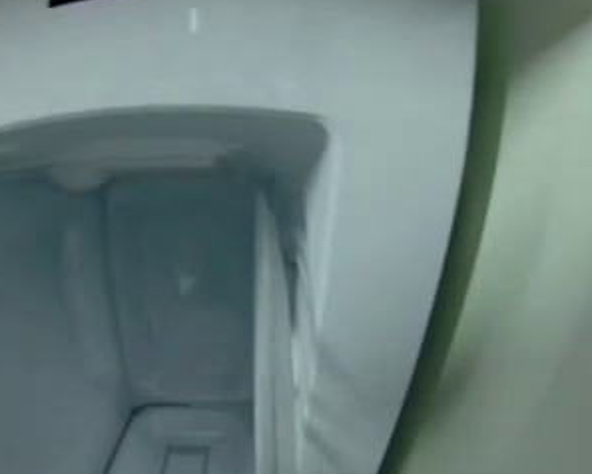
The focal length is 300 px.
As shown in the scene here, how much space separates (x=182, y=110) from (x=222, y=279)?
245 millimetres

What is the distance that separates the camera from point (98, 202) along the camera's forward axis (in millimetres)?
243

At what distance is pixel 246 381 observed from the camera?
340 mm

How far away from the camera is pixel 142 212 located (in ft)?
0.88

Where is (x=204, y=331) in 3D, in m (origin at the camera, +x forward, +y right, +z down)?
(0.312, -0.102, 0.101)

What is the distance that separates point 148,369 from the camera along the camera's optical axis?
294mm

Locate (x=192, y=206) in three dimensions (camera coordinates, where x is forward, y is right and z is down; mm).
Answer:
(279, -94, -31)

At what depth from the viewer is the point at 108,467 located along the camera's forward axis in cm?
20.2

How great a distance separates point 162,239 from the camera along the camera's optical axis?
0.28 m

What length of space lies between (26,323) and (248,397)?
0.27 meters

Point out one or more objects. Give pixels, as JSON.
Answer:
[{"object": "turntable plate", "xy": [276, 433]}]

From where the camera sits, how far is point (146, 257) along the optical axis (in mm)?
275

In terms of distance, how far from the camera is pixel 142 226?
10.60 inches

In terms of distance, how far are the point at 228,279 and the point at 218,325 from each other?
0.06 metres

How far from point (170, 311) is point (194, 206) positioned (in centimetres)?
11.3
